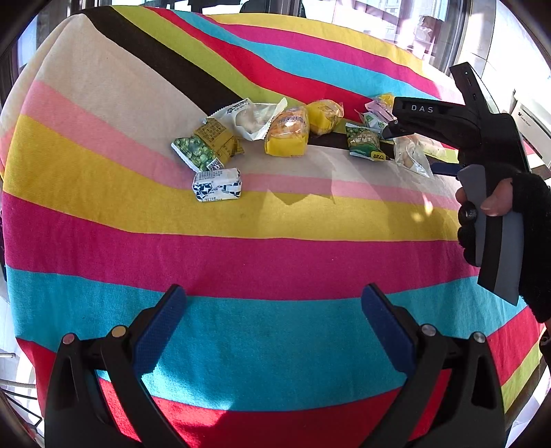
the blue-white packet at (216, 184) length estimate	3.7 cm
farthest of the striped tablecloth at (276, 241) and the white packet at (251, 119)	the white packet
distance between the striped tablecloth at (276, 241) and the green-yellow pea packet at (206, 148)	9.0 cm
